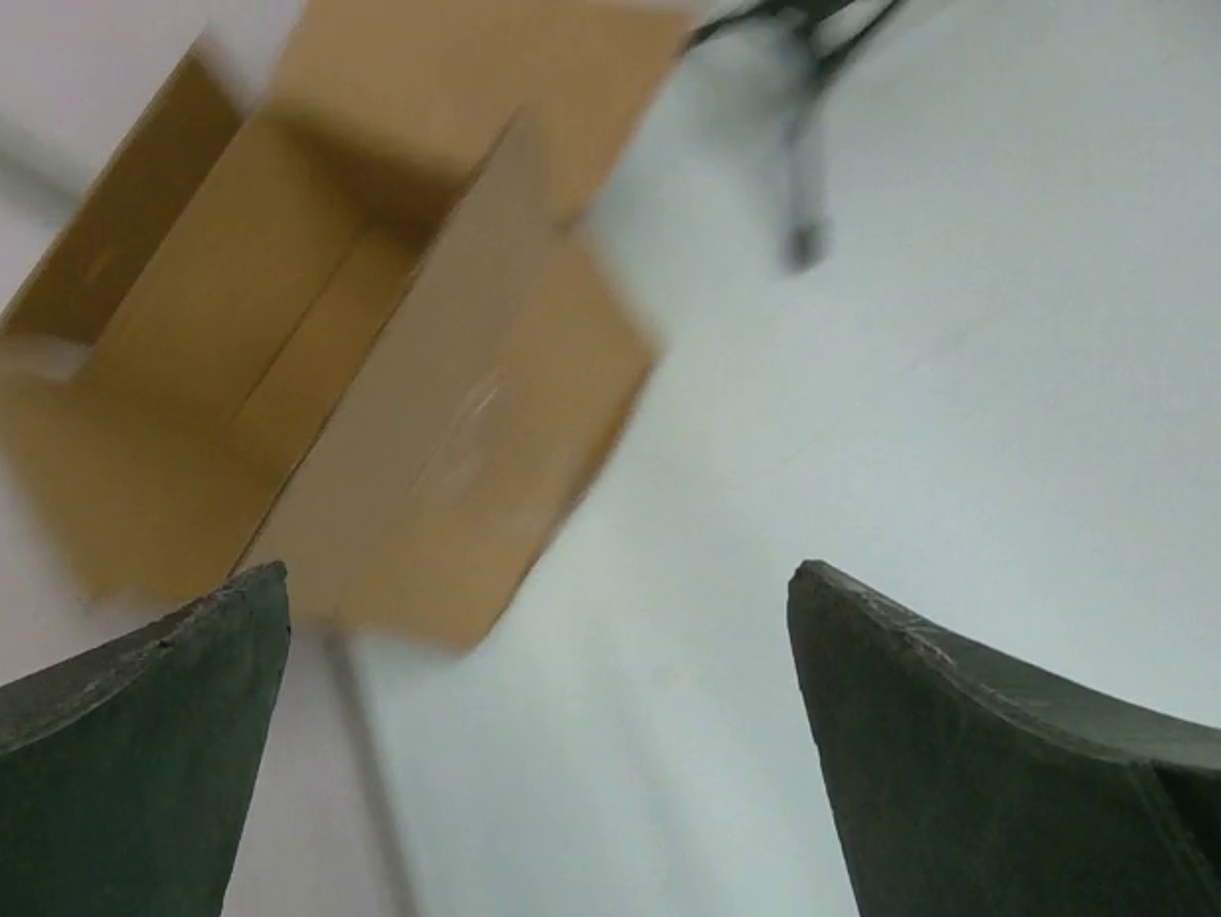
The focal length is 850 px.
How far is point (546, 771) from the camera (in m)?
0.43
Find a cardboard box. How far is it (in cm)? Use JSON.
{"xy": [338, 410], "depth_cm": 26.0}
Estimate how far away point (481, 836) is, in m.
0.43
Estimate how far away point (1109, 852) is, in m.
0.07
